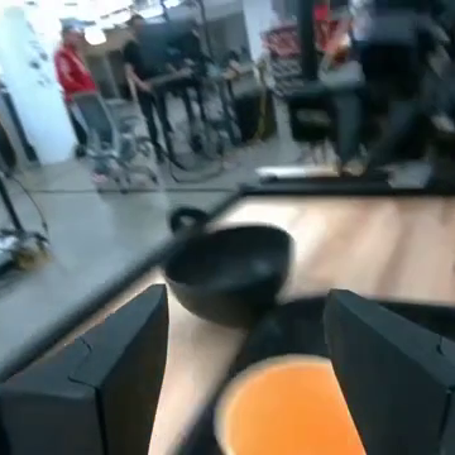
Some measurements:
To get the tool pointing straight at the cup near (288,405), which way do I go and by how much? Answer: The planar move that aligns the end effector with the cup near (288,405) is 4.2 centimetres to the right and 14.4 centimetres down.
Is the gripper going to be short of the cup near (288,405) even after moving 6 centimetres in the direction it points? Answer: Yes.
